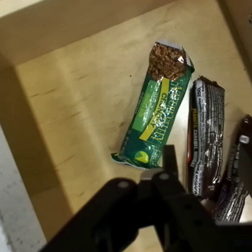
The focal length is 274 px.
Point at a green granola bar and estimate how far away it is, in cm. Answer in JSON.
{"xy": [156, 112], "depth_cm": 27.2}
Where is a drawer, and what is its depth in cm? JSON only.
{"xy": [66, 124], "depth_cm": 29.8}
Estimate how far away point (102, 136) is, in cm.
29.7
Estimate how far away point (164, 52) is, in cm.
28.7
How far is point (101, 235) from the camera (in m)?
0.096
